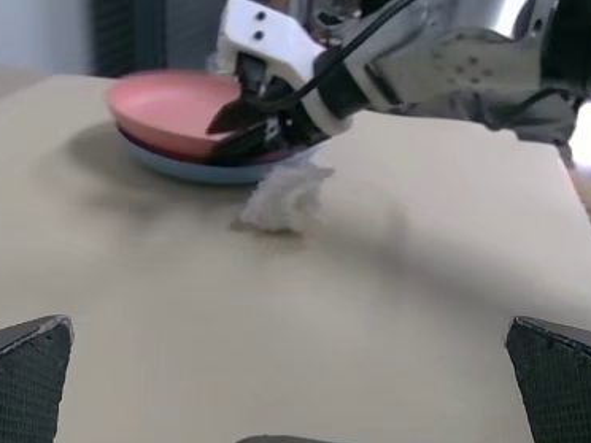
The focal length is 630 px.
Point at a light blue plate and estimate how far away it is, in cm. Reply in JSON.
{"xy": [189, 172], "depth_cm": 50.0}
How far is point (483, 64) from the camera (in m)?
0.362
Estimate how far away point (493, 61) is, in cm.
35.8
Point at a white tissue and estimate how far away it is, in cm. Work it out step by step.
Location: (281, 207)
Edge pixels: (271, 231), (299, 162)
Size in pixels = √((299 − 271)² + (231 − 162)²) = 74 px
Physical size ≈ 5.2 cm
Distance = focal length × physical size / size in pixels = 630 × 5.2 / 74 = 44.3 cm
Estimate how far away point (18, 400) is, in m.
0.081
